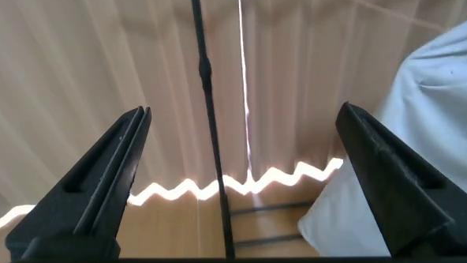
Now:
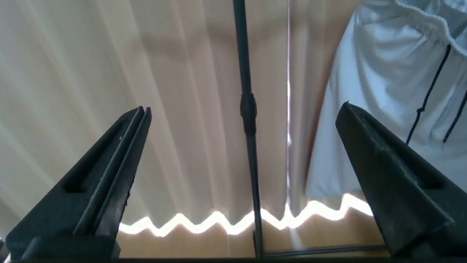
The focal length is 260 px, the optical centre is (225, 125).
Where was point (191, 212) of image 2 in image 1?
[164, 180]
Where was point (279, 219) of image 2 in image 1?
[242, 183]
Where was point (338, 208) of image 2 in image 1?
[292, 173]
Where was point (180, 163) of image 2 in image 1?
[154, 132]
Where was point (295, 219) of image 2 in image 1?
[256, 183]
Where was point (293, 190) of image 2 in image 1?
[253, 157]
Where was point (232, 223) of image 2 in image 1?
[201, 188]
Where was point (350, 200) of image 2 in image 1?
[304, 167]
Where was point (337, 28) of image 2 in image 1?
[279, 13]
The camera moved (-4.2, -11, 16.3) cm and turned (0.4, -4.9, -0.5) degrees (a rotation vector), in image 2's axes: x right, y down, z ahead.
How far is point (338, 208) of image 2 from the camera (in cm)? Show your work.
Match in image 1: (292, 173)
Lens distortion: small
Corrected for the turn = (292, 173) rotated by (-0.4, 4.9, 0.5) degrees = (316, 177)
Disparity in y = 177 - 208 = -31 px
Pixels from centre = 177 - 125 = 52 px
Depth = (focal length * move down - pixels from centre * move ahead) / disparity = (260 * (-11) - 52 * 16.3) / (-31) = (-2860 - 847.6) / (-31) = -3707.6 / (-31) = 119.6 cm
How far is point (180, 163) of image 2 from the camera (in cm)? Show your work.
Match in image 1: (154, 132)
Lens distortion: small
Corrected for the turn = (154, 132) rotated by (-0.4, 4.9, 0.5) degrees = (177, 133)
Disparity in y = 133 - 163 = -30 px
Pixels from centre = 133 - 125 = 8 px
Depth = (focal length * move down - pixels from centre * move ahead) / disparity = (260 * (-11) - 8 * 16.3) / (-30) = (-2860 - 130.4) / (-30) = -2990.4 / (-30) = 99.7 cm
